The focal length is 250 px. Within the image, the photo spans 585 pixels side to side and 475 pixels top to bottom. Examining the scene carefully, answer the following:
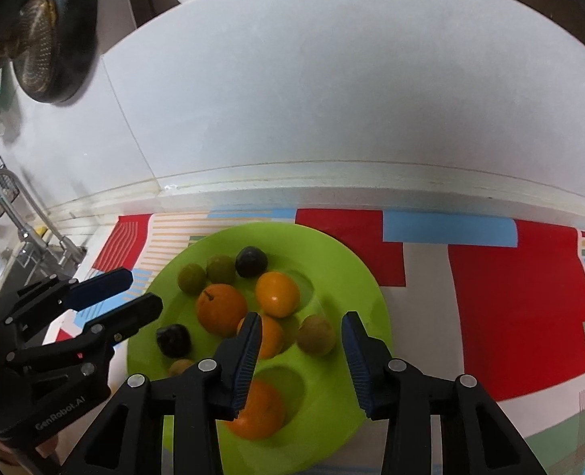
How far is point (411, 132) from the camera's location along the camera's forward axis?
18.4cm

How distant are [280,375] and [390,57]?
0.249 metres

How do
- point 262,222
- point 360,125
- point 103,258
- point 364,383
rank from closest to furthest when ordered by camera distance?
point 364,383 < point 360,125 < point 262,222 < point 103,258

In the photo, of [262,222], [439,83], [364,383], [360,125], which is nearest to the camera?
[364,383]

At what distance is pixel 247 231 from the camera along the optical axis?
0.785ft

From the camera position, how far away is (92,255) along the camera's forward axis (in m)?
0.310

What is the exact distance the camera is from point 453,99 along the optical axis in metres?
0.148

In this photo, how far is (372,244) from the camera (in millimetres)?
220

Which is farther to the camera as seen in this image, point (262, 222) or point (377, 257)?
point (262, 222)

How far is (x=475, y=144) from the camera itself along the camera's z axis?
0.558 feet

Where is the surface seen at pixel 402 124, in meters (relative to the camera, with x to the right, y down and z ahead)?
(0.093, -0.098, 0.181)

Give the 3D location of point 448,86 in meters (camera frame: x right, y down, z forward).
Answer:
(0.123, -0.124, 0.141)

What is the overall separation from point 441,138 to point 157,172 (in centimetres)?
31.9

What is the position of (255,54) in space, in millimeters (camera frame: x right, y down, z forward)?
(-31, -149, 159)

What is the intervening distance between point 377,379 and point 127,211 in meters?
0.388

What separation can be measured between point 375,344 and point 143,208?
33.9 centimetres

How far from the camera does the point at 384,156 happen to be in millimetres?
209

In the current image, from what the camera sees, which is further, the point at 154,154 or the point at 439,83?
the point at 154,154

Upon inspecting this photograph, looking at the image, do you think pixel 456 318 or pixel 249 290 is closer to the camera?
pixel 456 318

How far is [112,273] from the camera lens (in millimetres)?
138

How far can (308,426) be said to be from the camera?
0.120 metres

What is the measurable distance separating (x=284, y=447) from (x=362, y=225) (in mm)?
197

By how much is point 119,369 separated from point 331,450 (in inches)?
8.14
